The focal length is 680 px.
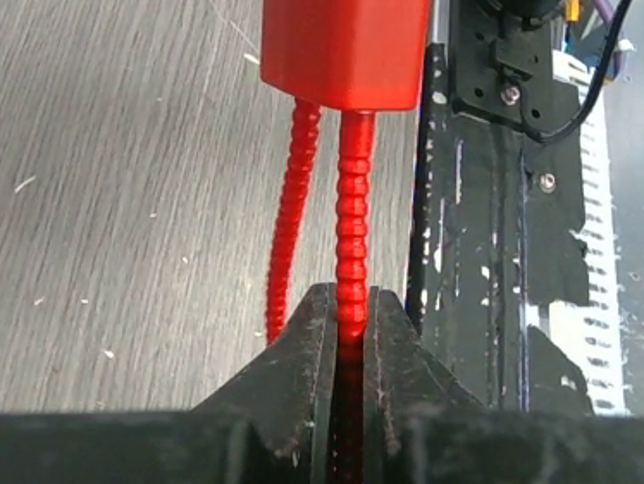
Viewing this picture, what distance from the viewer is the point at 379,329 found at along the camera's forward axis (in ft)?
0.370

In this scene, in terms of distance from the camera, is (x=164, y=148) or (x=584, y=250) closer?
(x=164, y=148)

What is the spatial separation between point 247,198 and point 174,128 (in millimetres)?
46

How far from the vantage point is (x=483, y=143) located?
1.243 ft

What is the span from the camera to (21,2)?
0.300 m

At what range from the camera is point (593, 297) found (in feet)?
1.224

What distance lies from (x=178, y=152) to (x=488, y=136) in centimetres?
17.8

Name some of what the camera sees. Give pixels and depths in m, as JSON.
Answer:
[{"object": "black rail", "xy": [484, 240], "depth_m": 0.357}]

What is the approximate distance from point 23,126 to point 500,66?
10.09 inches

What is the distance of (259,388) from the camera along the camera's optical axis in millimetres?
89

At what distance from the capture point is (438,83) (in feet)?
1.247

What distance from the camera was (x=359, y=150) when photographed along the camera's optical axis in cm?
10.9

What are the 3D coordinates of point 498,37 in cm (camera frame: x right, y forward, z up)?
(10.6, 39.7, 12.3)

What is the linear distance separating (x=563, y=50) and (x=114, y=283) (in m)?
0.322

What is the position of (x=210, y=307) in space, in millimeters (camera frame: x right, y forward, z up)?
(-47, 290, -28)

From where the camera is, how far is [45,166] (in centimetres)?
28.2

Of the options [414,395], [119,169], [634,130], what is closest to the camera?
[414,395]

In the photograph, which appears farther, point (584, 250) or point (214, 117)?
point (584, 250)
